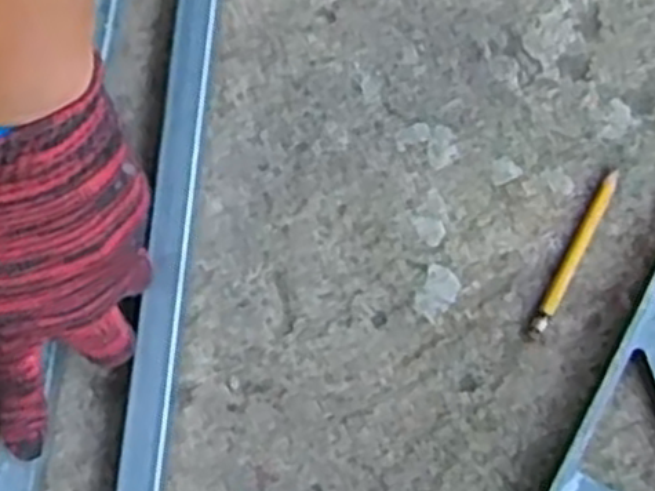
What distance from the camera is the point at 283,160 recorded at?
0.520 metres

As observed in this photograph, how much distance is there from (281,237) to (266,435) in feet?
0.329

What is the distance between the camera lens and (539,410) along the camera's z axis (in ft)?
1.590

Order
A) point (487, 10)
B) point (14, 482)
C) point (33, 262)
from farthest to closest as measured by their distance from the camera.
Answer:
point (487, 10)
point (14, 482)
point (33, 262)

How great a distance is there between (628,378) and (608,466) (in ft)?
0.146

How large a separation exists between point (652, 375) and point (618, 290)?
0.046 m

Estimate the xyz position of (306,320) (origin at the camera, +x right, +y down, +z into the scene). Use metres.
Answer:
(-0.010, 0.038, 0.502)

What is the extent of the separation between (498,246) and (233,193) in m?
0.141

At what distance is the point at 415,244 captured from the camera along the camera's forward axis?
50.7 centimetres

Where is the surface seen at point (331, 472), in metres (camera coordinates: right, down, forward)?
(0.002, 0.111, 0.484)

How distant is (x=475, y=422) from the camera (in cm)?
48.6

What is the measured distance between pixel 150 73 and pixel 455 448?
253 millimetres

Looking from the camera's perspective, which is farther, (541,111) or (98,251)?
(541,111)

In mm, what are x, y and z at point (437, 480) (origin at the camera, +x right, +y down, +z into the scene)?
(54, 115, 481)

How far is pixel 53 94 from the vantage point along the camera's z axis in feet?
1.238

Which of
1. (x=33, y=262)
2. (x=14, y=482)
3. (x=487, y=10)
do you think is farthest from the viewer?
(x=487, y=10)

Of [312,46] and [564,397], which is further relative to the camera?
[312,46]

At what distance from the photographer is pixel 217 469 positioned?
1.600 ft

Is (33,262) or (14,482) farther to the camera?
(14,482)

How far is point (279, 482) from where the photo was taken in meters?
0.485

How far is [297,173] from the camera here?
0.518 m

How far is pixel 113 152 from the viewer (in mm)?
421

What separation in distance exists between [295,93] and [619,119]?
0.568ft
